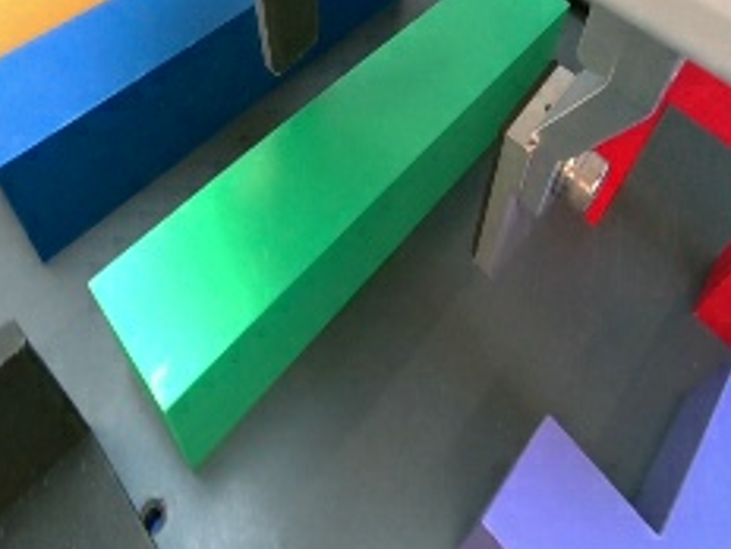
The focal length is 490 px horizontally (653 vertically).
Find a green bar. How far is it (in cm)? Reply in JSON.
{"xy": [218, 301], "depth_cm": 13.2}
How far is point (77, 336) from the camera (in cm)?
16.2
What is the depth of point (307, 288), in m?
0.15
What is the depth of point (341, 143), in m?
0.16
